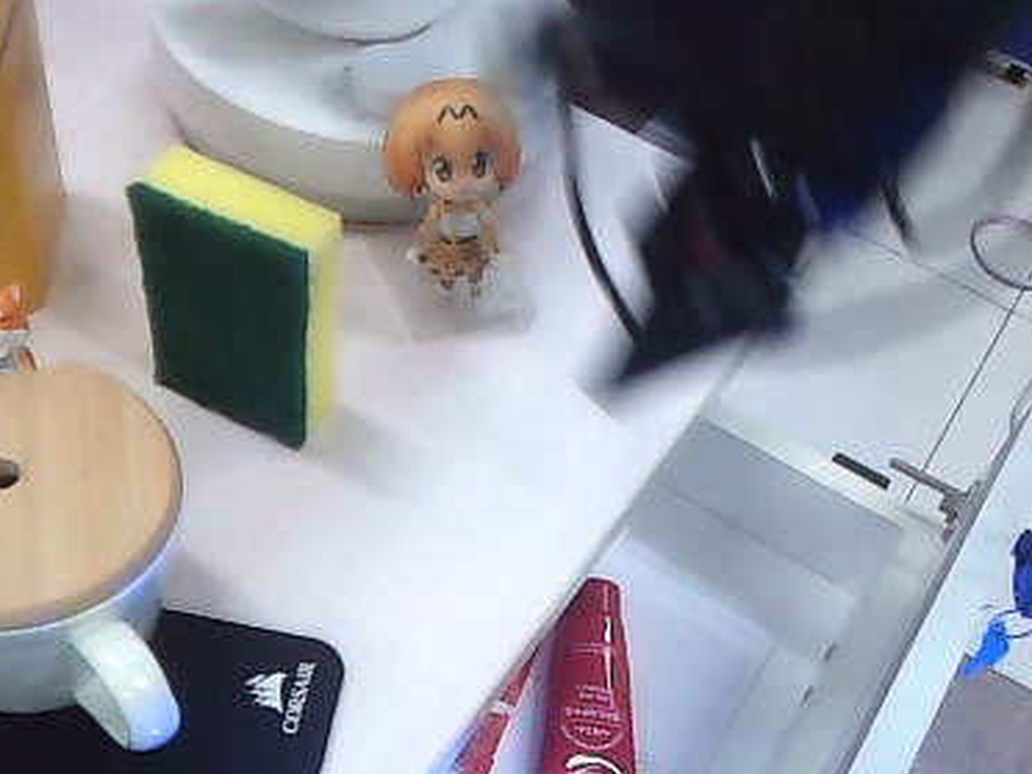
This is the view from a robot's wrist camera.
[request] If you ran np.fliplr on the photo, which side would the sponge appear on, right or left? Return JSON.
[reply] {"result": "right"}
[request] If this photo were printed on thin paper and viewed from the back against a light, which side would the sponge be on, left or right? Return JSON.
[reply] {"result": "right"}
